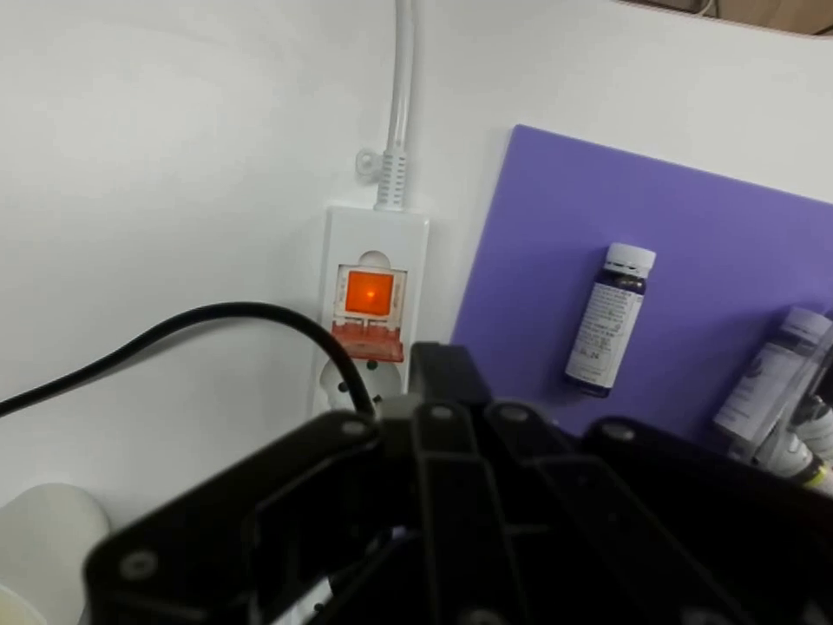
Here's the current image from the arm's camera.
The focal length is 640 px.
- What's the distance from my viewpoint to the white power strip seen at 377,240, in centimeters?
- about 29.9 centimeters
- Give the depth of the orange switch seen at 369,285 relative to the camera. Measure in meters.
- about 0.305 meters
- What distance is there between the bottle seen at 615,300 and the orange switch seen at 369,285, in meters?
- about 0.126 meters
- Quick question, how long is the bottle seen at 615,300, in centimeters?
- about 7.8 centimeters
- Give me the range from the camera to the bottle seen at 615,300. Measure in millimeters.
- about 320 millimeters
